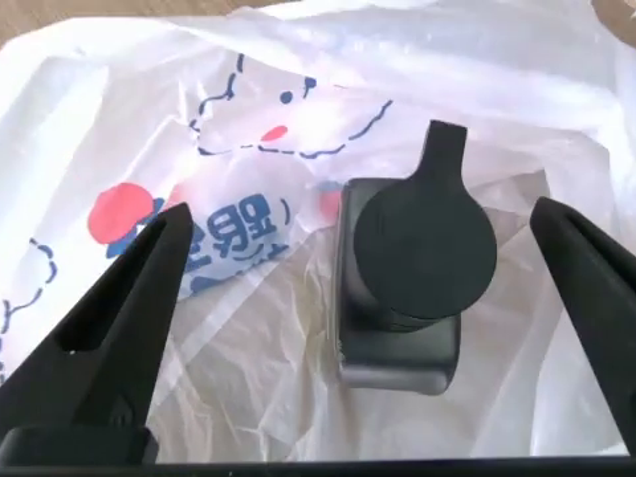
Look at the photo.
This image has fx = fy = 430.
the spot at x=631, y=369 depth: 3.2in
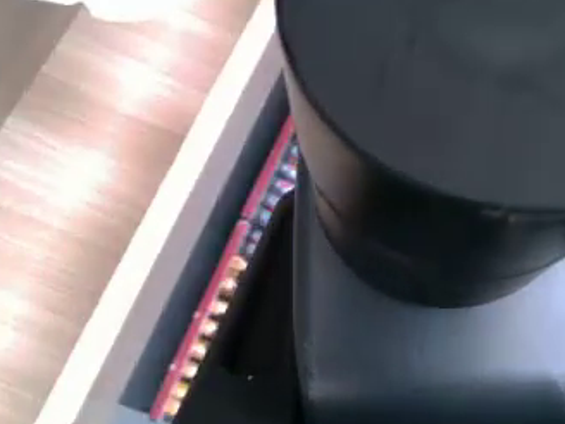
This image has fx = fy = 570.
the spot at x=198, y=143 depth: 20.4in
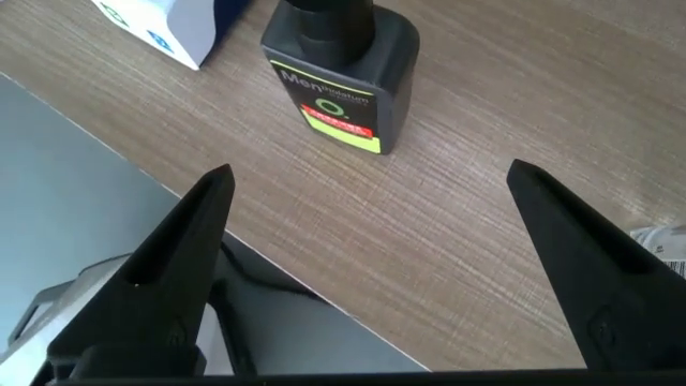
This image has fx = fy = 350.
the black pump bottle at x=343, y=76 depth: 5.7in
